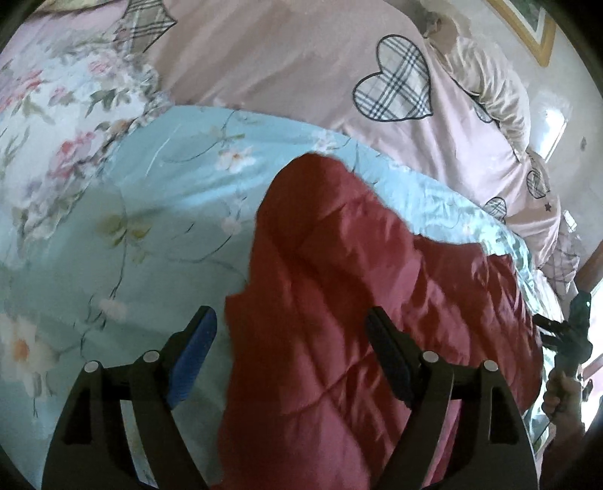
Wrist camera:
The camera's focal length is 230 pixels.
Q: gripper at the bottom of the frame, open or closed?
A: open
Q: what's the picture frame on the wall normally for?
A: It holds and displays a picture on a wall.
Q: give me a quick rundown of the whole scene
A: A dark red piece of fabric is lying on a light blue bed cover with a floral print. Behind it are pink bedding with plaid heart patches and a ruffled floral piece on the left. Black gripper fingers show at the bottom, and a hand is holding a black device at the right edge.
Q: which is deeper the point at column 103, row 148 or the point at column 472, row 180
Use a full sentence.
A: Comparing how far the point at column 103, row 148 and the point at column 472, row 180 are from the camera, the farther is the point at column 472, row 180.
